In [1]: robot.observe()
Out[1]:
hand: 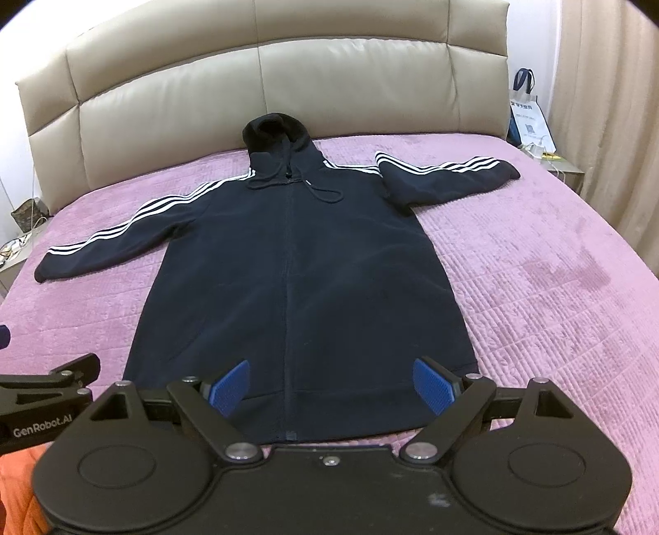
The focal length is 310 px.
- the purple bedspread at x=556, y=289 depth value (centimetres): 40.6
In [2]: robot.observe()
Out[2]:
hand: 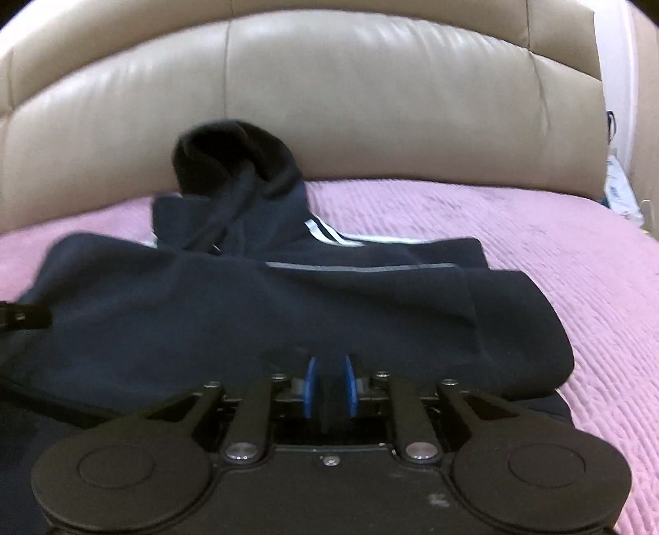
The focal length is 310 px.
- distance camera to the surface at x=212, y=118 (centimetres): 46.3
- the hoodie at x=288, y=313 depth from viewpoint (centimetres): 15.7
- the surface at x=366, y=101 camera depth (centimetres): 47.1
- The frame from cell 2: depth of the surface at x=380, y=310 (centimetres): 15.9
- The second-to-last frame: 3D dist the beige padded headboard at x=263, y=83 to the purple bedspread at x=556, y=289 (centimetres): 90.5
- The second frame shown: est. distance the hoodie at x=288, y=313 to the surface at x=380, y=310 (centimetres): 4.8
